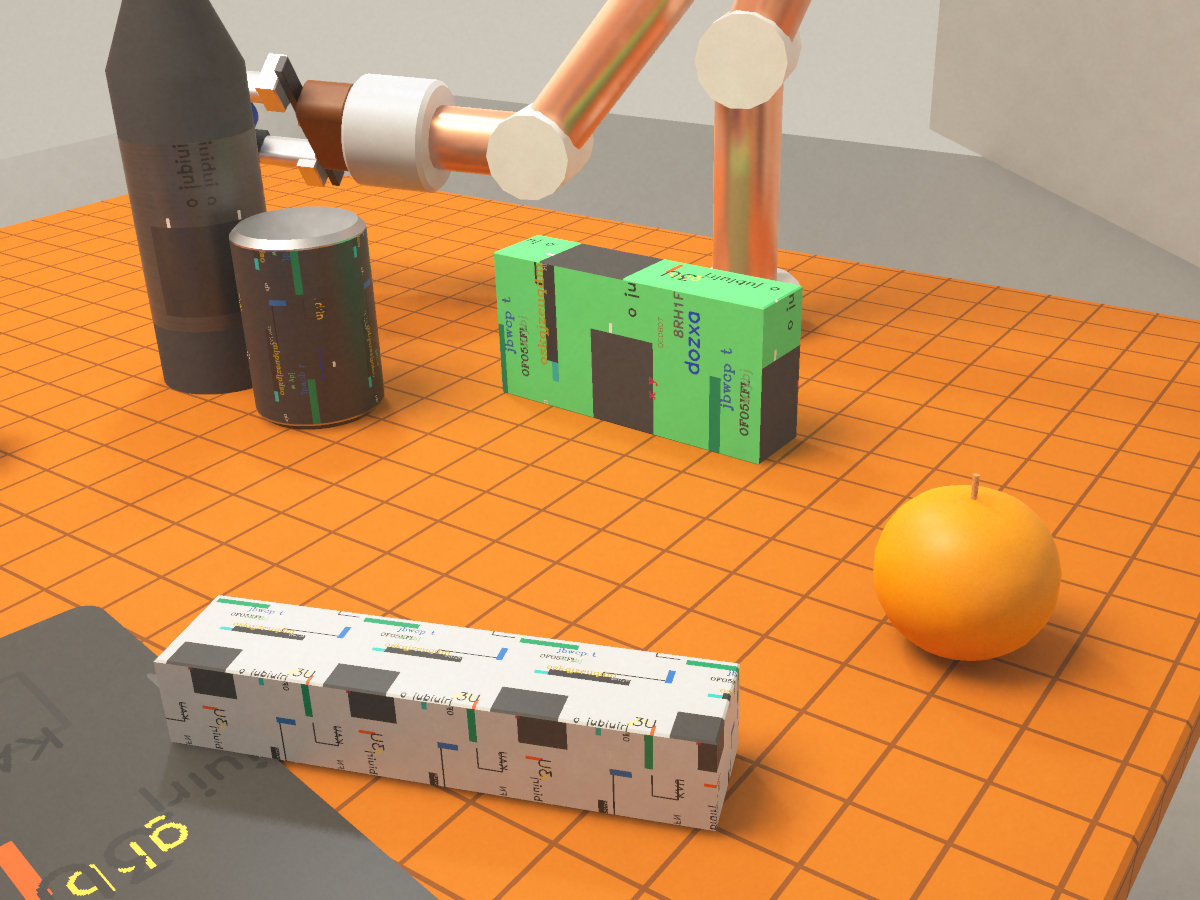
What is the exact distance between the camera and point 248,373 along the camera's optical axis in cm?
77.4

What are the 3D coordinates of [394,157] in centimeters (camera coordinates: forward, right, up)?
(82.5, -13.2, 18.8)

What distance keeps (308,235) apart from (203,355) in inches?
5.01

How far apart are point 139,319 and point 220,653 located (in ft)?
1.646

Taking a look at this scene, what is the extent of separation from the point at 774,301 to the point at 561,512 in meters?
0.149

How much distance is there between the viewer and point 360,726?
444mm

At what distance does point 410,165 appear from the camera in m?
0.826

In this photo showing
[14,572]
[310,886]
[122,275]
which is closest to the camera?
[310,886]

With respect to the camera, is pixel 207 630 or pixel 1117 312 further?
pixel 1117 312

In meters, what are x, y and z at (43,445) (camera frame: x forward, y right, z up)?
(0.713, -0.309, 0.002)

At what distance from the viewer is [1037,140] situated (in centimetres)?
427.8

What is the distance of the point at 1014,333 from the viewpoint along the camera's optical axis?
826 millimetres

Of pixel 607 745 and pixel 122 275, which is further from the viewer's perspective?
pixel 122 275

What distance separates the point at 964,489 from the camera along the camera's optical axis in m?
0.501

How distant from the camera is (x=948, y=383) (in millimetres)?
756

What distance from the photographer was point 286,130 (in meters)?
5.421

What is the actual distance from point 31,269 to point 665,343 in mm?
591
